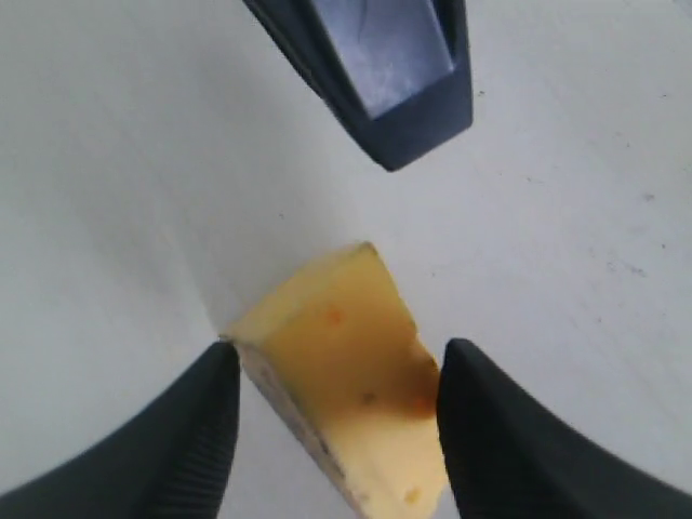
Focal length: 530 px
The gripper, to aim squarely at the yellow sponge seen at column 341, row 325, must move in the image up.
